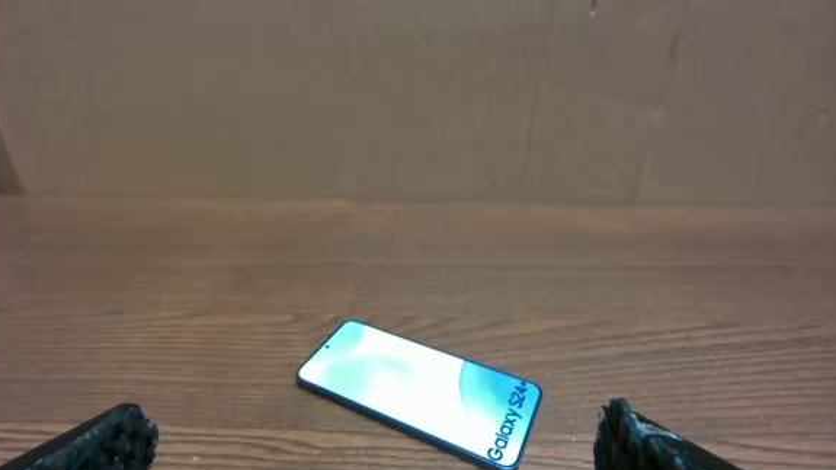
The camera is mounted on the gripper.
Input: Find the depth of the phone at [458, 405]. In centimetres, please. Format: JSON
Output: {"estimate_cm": 30.8}
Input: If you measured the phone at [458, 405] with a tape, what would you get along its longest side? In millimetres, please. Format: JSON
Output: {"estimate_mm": 158}
